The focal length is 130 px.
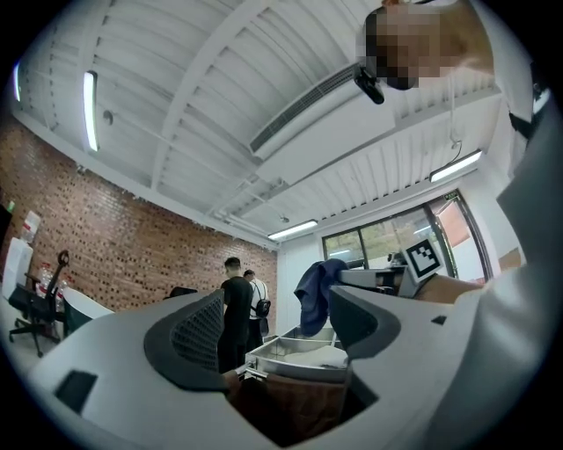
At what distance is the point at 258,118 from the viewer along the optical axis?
1.304 metres

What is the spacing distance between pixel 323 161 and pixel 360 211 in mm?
1957

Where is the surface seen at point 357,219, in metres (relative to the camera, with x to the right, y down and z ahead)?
(1.886, -0.103, 3.004)

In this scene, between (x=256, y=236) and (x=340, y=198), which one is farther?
(x=256, y=236)

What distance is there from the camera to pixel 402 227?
97.74 inches

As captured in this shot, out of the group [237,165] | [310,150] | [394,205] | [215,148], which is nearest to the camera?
[310,150]

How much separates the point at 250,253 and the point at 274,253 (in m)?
0.956

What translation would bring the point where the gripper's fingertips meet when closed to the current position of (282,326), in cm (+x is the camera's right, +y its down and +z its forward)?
(4.5, 286.9, 309.0)

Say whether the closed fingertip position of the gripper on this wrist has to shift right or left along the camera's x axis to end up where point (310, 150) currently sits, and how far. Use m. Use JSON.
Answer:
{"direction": "right", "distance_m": 0.307}

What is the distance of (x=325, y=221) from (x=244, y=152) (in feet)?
8.122

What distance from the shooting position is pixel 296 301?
324.8 cm

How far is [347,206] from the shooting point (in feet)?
9.507

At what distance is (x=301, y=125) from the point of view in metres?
1.099

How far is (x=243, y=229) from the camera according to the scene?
131.93 inches

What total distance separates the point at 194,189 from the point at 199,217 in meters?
0.601

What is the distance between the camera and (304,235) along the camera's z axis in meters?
3.780

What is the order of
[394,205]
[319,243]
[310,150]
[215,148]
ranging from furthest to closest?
[319,243] > [394,205] > [215,148] > [310,150]

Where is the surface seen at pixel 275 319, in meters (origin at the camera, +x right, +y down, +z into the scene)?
(-0.147, 2.753, 3.308)

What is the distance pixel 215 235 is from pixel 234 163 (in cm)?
166.8

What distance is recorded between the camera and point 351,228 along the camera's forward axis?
10.541ft

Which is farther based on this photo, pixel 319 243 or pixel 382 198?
pixel 319 243

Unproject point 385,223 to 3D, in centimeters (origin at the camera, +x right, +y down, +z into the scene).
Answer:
(255.0, 0.5, 274.4)

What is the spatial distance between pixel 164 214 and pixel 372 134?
11.175ft

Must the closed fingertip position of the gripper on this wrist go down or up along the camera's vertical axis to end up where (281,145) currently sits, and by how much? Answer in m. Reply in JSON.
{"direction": "up", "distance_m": 0.900}

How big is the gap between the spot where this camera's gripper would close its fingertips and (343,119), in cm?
148.7

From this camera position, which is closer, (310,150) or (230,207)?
(310,150)

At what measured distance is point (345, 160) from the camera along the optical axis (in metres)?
1.555
